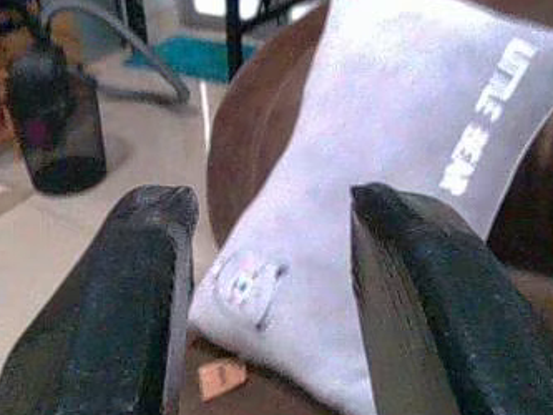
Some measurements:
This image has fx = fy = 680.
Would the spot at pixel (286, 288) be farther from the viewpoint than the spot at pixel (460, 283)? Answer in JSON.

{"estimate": true}

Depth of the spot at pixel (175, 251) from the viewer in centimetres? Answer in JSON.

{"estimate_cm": 7.8}

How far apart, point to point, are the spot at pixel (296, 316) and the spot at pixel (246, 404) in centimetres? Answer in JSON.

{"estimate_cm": 11.2}

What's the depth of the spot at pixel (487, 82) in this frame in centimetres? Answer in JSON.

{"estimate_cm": 60.7}

